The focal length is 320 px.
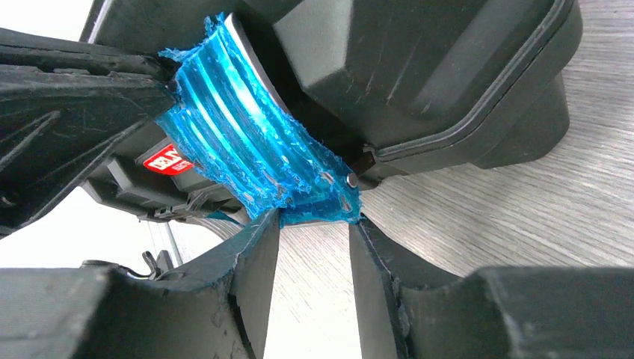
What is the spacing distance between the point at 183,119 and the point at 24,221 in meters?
0.07

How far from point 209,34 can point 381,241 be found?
0.286 ft

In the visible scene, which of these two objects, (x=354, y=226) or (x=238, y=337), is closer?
(x=238, y=337)

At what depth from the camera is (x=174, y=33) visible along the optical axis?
4.47 inches

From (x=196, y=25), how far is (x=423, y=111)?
80 millimetres

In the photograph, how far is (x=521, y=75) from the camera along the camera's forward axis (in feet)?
0.31

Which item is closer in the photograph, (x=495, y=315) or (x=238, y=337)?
(x=495, y=315)

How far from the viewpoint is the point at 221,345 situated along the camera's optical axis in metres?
0.07

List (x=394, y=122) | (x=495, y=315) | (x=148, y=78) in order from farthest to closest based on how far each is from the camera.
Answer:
(x=148, y=78)
(x=394, y=122)
(x=495, y=315)

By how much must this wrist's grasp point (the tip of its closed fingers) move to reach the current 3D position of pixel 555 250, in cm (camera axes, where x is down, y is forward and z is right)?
(1.9, 1.8, 12.7)

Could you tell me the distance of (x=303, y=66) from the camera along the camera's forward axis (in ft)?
0.30

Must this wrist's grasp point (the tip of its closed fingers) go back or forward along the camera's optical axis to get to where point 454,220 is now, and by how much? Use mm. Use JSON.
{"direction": "forward", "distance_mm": 61}

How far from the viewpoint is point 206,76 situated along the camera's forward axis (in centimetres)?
11.1

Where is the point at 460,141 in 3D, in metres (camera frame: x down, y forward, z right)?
(-0.013, 0.104, 0.046)

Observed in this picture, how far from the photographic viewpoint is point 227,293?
0.224ft

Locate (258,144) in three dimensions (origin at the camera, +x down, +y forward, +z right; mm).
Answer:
(-13, 117, -22)

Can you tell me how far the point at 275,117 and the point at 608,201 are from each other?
0.552ft

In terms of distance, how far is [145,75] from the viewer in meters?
0.12

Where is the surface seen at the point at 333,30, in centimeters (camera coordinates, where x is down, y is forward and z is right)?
(-3.8, 8.2, 0.4)

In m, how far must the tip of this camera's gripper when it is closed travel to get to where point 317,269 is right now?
0.15

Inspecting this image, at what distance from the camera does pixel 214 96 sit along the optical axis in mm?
113

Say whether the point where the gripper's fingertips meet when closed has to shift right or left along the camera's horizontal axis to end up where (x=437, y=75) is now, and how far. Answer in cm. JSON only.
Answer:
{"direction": "right", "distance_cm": 3.8}

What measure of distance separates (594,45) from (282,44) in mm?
191

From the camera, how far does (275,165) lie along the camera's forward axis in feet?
0.40

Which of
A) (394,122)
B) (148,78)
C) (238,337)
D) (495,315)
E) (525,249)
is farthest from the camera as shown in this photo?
(525,249)

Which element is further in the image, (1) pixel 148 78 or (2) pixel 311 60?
(1) pixel 148 78

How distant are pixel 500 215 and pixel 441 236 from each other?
39mm
